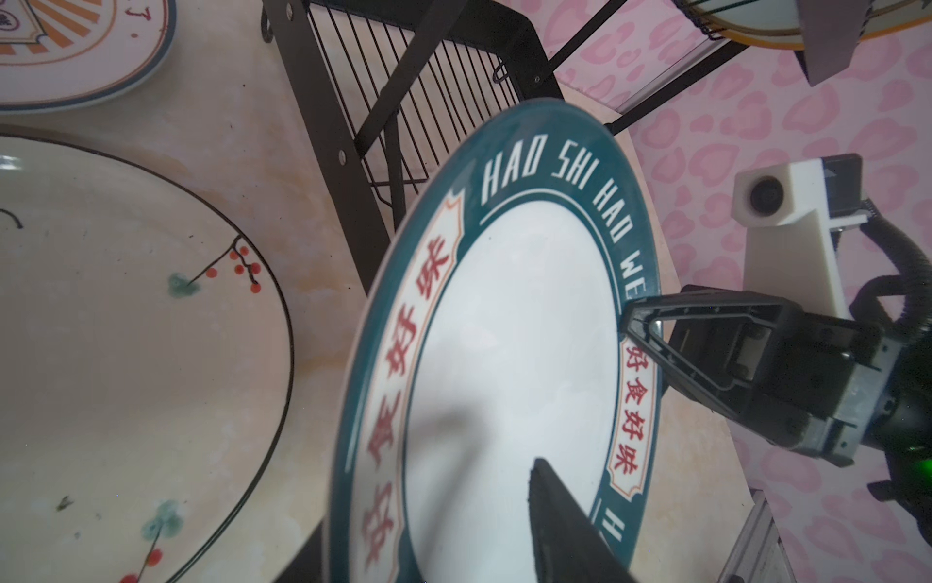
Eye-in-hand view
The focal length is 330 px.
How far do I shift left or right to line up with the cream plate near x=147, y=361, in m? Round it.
0.15 metres left
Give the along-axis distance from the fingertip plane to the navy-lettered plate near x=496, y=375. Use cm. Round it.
3 centimetres
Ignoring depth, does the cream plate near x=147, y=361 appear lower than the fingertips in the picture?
no
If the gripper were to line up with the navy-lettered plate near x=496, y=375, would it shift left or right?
right
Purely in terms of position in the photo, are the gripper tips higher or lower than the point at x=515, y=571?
higher
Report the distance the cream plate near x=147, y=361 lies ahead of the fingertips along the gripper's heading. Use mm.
72 millimetres
